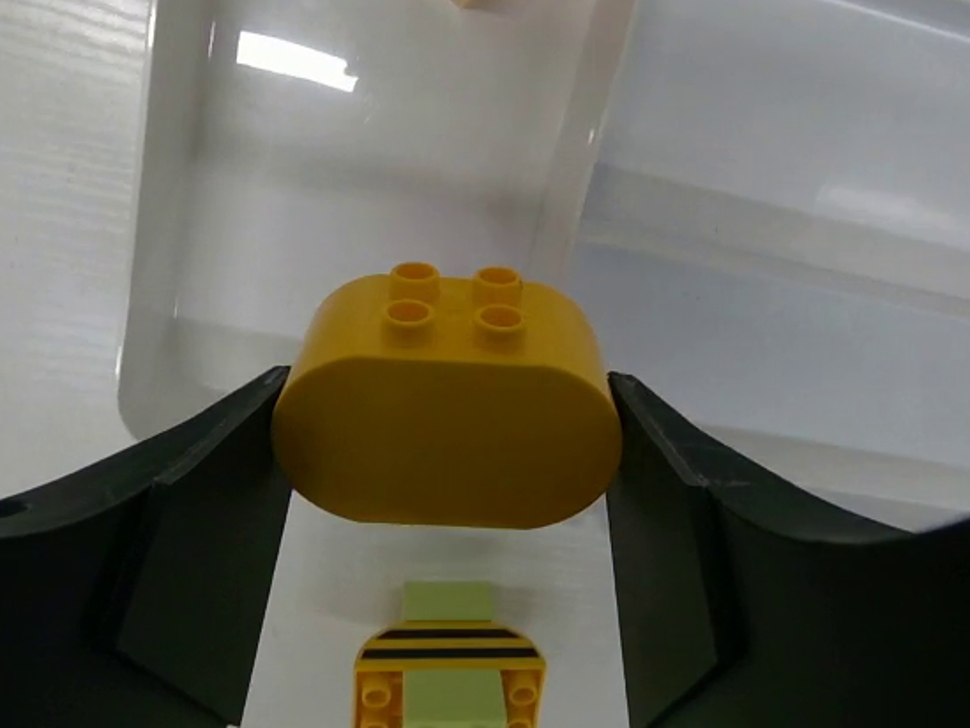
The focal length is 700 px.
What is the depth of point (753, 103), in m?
0.206
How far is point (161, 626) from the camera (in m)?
0.085
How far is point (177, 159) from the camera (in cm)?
19.8
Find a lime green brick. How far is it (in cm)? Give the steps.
Pixel: (440, 697)
Endpoints: (403, 698), (504, 698)
Size in pixels = 504 - 403 = 101 px
Real size ≈ 3.1 cm
Distance from the camera = focal length × real size / size in pixels = 700 × 3.1 / 101 = 21.5 cm
